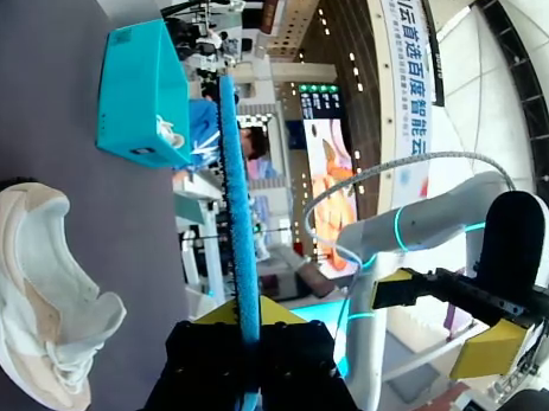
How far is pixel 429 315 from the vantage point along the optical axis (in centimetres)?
394.1

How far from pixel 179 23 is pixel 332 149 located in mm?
6295

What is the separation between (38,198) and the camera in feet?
0.474

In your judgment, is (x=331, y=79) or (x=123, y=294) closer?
(x=123, y=294)

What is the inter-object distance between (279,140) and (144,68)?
688.0 cm

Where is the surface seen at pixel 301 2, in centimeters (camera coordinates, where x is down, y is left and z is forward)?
(-615.7, -99.0, 579.3)

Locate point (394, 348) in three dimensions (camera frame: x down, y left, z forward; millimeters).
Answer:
(2070, -1782, 2918)

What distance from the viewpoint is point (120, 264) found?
47.4 centimetres

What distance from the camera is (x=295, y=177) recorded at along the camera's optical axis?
709.8 centimetres

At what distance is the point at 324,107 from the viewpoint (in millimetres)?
7040

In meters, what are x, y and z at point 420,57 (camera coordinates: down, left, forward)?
(-3.938, -4.053, 5.077)

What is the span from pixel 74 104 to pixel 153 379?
672 millimetres

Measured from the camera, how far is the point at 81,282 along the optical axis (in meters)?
0.199

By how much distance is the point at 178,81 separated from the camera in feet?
2.398

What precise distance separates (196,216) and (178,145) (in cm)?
71.0

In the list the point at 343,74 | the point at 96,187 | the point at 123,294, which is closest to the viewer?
the point at 96,187

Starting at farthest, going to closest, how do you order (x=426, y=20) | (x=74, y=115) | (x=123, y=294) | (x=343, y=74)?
(x=343, y=74) > (x=426, y=20) > (x=123, y=294) > (x=74, y=115)

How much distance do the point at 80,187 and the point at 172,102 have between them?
529 mm

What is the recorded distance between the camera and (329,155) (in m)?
7.021

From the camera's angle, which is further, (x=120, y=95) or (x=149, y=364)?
(x=149, y=364)

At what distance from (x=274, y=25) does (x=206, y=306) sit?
25.318 feet

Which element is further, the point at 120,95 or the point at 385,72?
the point at 385,72

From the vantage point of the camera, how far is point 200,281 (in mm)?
3594
